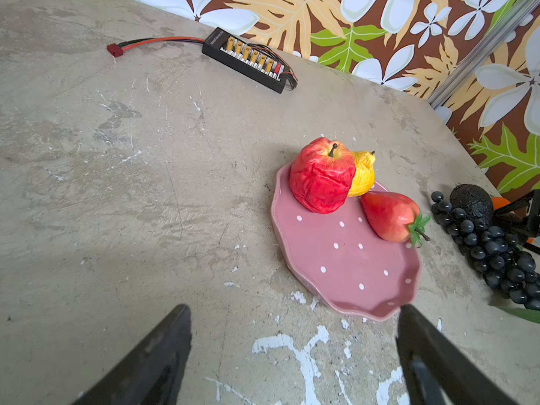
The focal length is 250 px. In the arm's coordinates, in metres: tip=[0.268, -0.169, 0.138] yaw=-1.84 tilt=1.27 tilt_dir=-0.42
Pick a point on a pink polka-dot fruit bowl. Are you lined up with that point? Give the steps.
Pink polka-dot fruit bowl: pixel (357, 271)
Spot straight below the gripper: (216, 374)
Gap right in the image ~ 0.131 m
Gap up in the image ~ 0.092 m
Image right, in the arm's axes = (cos(yaw), sin(yaw)) = (cos(-1.84), sin(-1.84)) = (-0.266, -0.964)
Image up, in the arm's axes = (-sin(yaw), cos(yaw)) = (0.964, -0.266)
Move = gap right * image right + gap up * image up = 0.131 * (-0.266, -0.964) + 0.092 * (0.964, -0.266) = (0.054, -0.151) m
Target = tip + move = (0.268, -0.169) + (0.054, -0.151) = (0.322, -0.320) m
Distance to move = sqrt(0.054**2 + (-0.151)**2) = 0.160 m
Lined up (within 0.02 m)? 0.160 >= 0.02, so no
